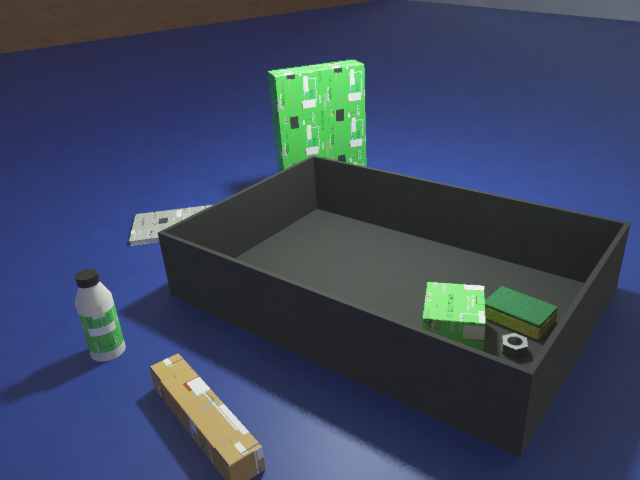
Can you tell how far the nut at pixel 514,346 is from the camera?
31.1 inches, roughly.

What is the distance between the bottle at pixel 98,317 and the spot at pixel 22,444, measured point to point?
About 7.1 inches, straight-line.

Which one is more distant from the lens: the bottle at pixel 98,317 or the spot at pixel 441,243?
That would be the spot at pixel 441,243.

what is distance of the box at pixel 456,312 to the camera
I'd say 31.2 inches.

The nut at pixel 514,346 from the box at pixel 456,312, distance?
About 3.5 inches apart.

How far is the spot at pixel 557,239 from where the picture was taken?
Somewhere near 37.1 inches.

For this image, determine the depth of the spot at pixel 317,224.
It's 46.6 inches away.

